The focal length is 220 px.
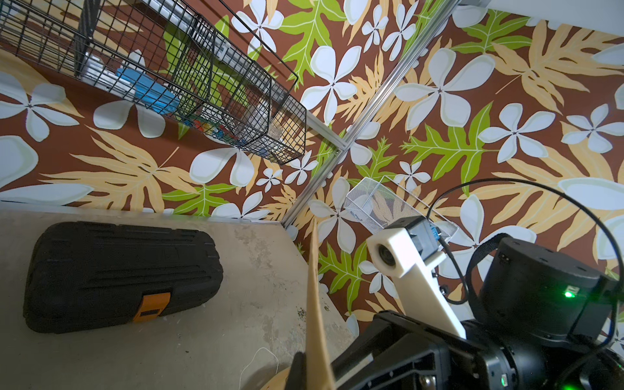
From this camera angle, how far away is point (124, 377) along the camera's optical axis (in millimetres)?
278

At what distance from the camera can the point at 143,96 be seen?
25.3cm

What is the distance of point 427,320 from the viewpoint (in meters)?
0.159

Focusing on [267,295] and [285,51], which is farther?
[267,295]

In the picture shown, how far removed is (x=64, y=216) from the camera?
0.384 meters

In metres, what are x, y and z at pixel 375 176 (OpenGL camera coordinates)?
(0.216, 0.051, -0.732)

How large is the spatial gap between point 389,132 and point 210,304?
67.3cm

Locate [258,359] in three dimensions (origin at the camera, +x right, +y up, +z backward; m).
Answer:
(-0.096, -0.289, -0.404)

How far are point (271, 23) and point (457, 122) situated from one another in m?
0.538

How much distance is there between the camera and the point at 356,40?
555mm

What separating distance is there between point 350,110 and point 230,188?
441 millimetres

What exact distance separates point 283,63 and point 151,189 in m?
0.392

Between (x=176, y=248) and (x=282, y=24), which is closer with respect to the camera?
(x=176, y=248)

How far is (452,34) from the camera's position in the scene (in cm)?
66.3

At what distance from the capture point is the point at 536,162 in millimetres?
508

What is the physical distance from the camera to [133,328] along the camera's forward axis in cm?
31.6

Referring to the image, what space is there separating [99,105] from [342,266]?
707 millimetres

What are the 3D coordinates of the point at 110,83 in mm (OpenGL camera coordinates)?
(-217, 110, -236)

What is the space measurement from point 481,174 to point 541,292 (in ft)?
1.704

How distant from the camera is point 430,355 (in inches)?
5.46

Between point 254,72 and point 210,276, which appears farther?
point 254,72

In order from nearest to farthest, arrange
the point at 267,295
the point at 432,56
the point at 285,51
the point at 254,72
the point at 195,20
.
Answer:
the point at 195,20, the point at 254,72, the point at 285,51, the point at 267,295, the point at 432,56

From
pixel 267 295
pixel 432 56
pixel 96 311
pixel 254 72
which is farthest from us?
pixel 432 56
